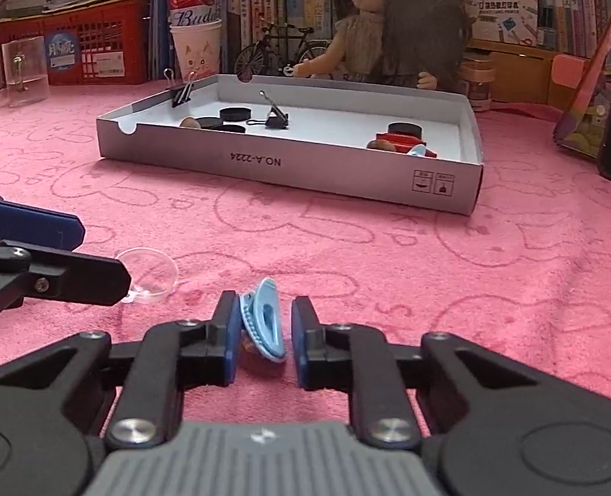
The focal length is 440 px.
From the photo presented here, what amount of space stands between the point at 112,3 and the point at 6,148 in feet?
1.20

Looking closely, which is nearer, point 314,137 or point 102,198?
point 102,198

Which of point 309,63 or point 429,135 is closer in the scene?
point 429,135

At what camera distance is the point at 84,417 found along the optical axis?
0.07 meters

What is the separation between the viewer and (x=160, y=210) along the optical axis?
269 mm

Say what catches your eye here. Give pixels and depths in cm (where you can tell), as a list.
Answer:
- red basket (80, 41): 65.3 cm
- light blue clip (263, 315)
- clear stand (25, 71)

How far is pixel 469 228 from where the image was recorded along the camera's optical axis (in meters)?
0.26

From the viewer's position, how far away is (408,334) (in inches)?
7.28

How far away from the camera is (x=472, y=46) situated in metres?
0.54

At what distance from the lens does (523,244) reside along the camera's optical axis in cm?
24.9

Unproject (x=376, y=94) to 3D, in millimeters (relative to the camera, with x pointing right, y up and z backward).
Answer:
(82, 169, -471)

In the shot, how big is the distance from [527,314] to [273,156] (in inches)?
7.49

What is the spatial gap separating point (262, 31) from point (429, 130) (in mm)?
352

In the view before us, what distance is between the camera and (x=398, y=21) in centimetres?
45.5

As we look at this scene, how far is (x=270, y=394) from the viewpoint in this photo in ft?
0.51

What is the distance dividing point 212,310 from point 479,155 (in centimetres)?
20.7

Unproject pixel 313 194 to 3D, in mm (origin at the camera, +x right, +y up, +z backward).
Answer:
(5, 36, -299)
